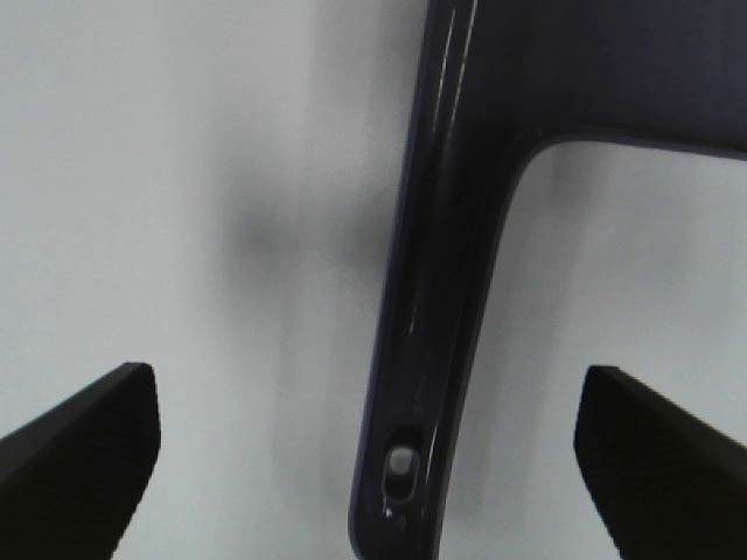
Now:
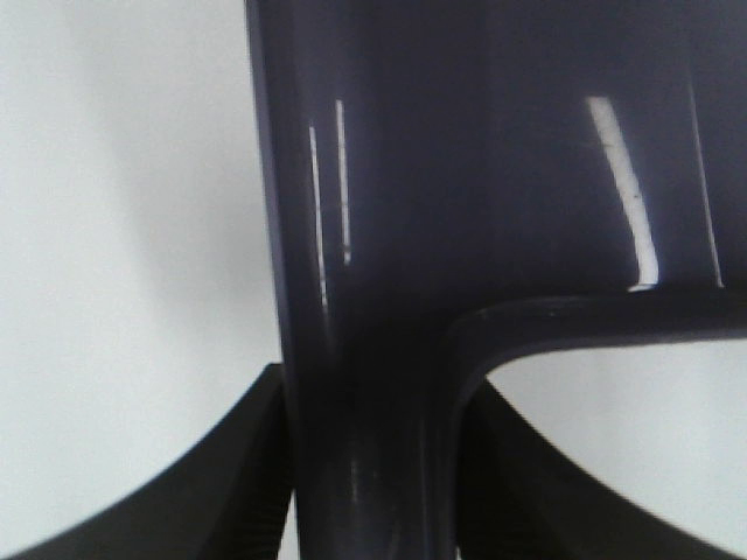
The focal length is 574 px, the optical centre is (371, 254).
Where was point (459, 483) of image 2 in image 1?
on the gripper
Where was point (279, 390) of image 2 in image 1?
on the gripper
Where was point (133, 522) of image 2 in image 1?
on the gripper
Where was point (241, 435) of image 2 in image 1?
on the gripper
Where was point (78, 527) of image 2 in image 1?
on the gripper
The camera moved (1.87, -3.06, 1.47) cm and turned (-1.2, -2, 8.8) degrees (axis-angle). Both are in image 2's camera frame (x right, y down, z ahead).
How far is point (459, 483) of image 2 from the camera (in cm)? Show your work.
In image 1: it moves with the camera, so can't triangulate
Depth ≈ 10.5 cm
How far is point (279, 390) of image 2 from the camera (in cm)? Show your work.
In image 1: it moves with the camera, so can't triangulate
Depth ≈ 10.2 cm
